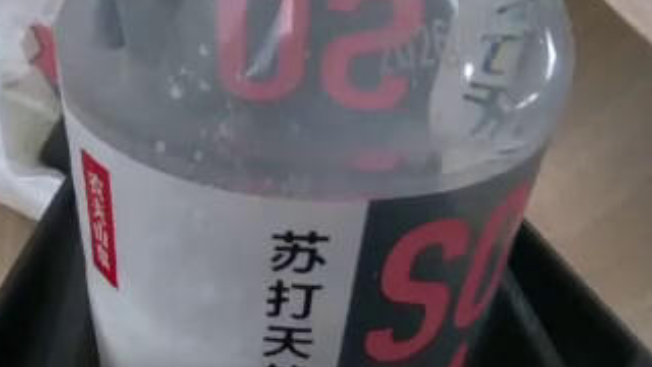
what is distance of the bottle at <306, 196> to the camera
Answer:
approx. 6.4 cm
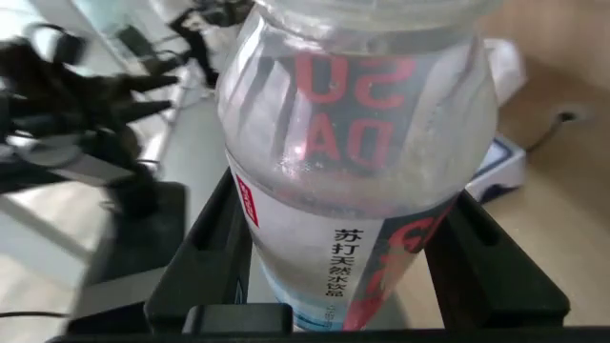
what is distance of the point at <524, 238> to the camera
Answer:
approx. 42.3 cm
